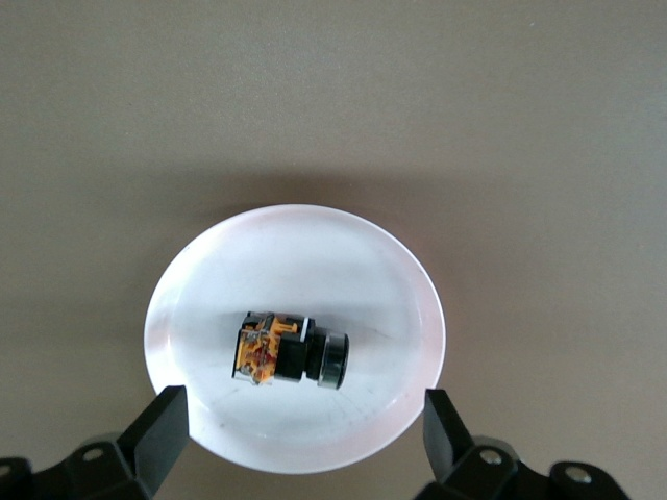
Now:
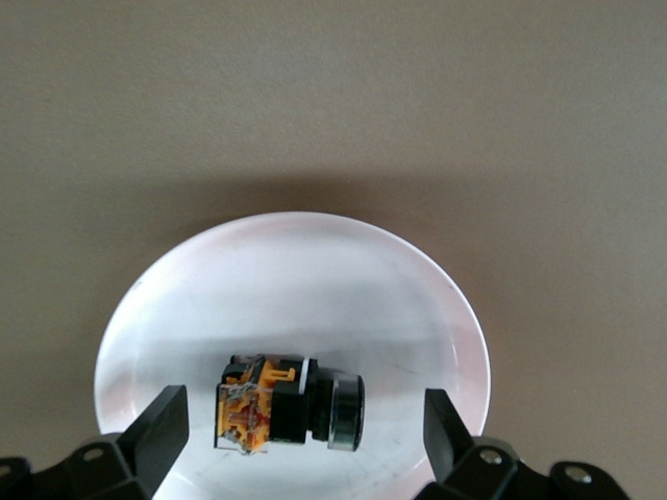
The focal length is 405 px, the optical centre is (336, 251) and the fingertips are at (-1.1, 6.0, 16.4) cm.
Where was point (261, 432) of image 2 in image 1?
[268, 369]
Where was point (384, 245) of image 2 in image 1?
[373, 236]
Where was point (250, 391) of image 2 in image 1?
[264, 336]
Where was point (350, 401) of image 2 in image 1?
[338, 352]
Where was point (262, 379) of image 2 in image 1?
[272, 329]
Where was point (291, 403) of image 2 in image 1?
[293, 348]
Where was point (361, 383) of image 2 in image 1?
[346, 340]
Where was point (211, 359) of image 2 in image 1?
[232, 313]
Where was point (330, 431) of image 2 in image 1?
[321, 373]
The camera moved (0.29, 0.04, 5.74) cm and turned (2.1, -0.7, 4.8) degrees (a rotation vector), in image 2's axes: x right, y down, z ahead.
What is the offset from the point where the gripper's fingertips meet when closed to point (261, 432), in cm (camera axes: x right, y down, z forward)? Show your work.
In image 1: (268, 369)
Lens distortion: small
Corrected for the turn = (268, 369) rotated by (-2.1, 0.7, -4.8) degrees = (283, 390)
Parallax in y = 390 - 432 = -42 px
Pixels from centre = 390 - 251 = 139 px
Depth = (focal length × move down - pixels from centre × move ahead) / parallax = (405 × 0.04 - 139 × 5.74) / (-42) = (16.2 - 797.86) / (-42) = -781.66 / (-42) = 18.6 cm
Right of the camera = (x - centre x) × depth / focal length = (261 - 336) × 18.6 / 405 = -3.4 cm
Down from the camera = (y - centre y) × depth / focal length = (432 - 251) × 18.6 / 405 = 8.3 cm
From the fingertips = (right, down, depth) - fingertips = (-3.4, 8.3, 18.6) - (-1.1, 6.0, 16.4) = (-2.3, 2.3, 2.2) cm
If I closed now, would that point be between the fingertips? no
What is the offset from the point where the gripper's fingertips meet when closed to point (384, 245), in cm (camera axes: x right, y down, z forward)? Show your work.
In image 1: (373, 236)
Lens distortion: small
Corrected for the turn = (373, 236) rotated by (-2.1, 0.7, -4.8) degrees = (377, 248)
Parallax in x = 377 - 384 = -7 px, too small to triangulate
Depth by eye ≈ 18.3 cm
Right of the camera = (x - centre x) × depth / focal length = (384 - 336) × 18.3 / 405 = 2.2 cm
Down from the camera = (y - centre y) × depth / focal length = (245 - 251) × 18.3 / 405 = -0.3 cm
From the fingertips = (right, down, depth) - fingertips = (2.2, -0.3, 18.3) - (-1.1, 6.0, 16.4) = (3.3, -6.3, 1.9) cm
If I closed now, would that point be between the fingertips? no
